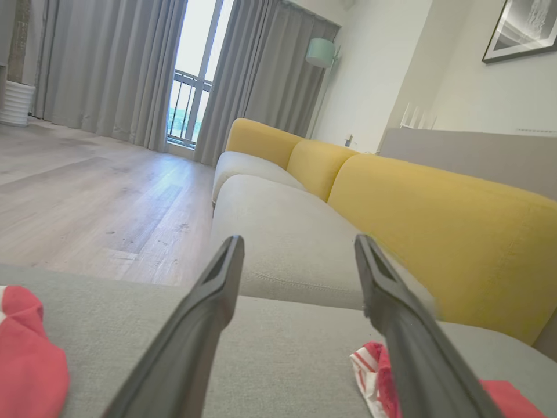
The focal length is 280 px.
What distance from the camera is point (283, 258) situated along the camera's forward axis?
0.631 metres

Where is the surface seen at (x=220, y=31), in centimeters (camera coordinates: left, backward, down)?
(66.6, -340.1, -206.3)

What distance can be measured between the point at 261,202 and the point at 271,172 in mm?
1000

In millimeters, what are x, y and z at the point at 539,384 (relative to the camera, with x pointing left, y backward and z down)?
(-398, -378, 268)

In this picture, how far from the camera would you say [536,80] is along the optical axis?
120.8 centimetres

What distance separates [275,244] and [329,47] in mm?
3071

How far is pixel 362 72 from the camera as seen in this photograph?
2482mm

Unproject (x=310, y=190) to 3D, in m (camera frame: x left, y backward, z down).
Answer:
(-0.228, -1.982, -0.126)

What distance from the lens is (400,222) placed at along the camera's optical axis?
1.008m

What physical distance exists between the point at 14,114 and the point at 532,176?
353.3 centimetres

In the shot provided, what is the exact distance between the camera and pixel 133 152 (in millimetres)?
2945

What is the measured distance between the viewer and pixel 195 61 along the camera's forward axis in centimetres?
346.7

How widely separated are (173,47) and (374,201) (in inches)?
120.59

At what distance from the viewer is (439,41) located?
5.791 ft

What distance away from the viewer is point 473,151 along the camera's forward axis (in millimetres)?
1168

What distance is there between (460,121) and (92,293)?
1910 mm

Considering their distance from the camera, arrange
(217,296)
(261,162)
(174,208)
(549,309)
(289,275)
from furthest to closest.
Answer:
(261,162)
(174,208)
(549,309)
(289,275)
(217,296)

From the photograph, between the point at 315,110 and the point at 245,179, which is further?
the point at 315,110

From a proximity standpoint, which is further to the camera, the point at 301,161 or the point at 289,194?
the point at 301,161

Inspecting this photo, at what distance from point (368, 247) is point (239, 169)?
5.604 feet

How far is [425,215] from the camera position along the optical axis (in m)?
0.903

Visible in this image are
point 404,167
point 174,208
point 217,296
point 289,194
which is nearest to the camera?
point 217,296

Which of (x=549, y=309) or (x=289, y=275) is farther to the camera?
(x=549, y=309)
